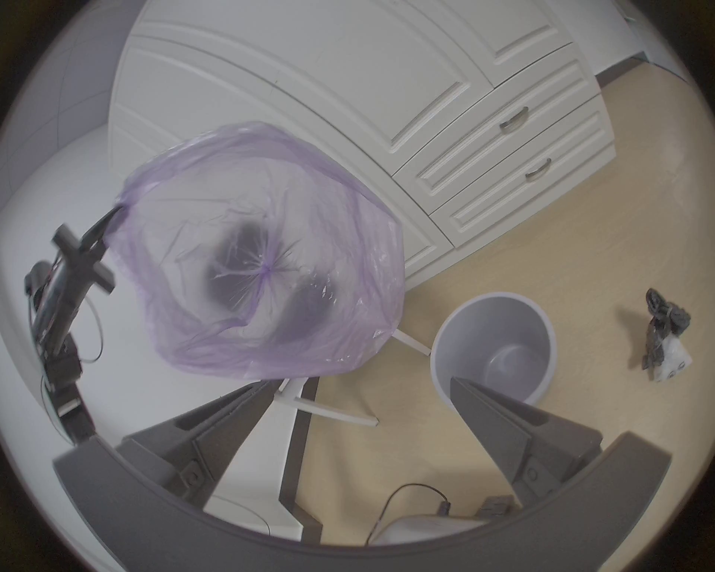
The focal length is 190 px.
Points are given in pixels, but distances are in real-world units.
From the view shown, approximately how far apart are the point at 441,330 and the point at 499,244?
1.632ft

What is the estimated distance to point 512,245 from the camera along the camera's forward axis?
569 mm

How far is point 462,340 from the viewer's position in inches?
15.63

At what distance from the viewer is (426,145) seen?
0.45m

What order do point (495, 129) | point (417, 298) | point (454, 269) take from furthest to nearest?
1. point (417, 298)
2. point (454, 269)
3. point (495, 129)

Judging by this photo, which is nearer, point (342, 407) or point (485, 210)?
point (485, 210)

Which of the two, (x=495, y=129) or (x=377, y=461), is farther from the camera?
(x=377, y=461)

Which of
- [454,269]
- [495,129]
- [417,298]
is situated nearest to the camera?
[495,129]

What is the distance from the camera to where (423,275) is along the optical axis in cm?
83.0

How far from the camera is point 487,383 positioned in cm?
42.3

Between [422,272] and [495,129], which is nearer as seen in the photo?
[495,129]

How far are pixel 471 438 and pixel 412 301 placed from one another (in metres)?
0.59

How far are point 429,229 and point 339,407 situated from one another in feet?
2.89

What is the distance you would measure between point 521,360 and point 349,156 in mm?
730

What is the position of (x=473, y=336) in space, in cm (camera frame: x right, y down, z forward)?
(26.9, 11.4, 40.0)

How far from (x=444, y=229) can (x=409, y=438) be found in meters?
0.71

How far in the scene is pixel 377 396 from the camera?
71.1 cm

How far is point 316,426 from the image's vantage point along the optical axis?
879 millimetres

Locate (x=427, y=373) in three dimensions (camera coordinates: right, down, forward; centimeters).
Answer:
(23.8, 29.2, 59.9)

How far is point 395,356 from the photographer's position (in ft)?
2.49

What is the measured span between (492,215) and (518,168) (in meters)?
0.18

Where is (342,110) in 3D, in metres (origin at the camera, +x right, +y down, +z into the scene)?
(-0.039, -0.474, 0.406)

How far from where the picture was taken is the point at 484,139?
39.7 centimetres
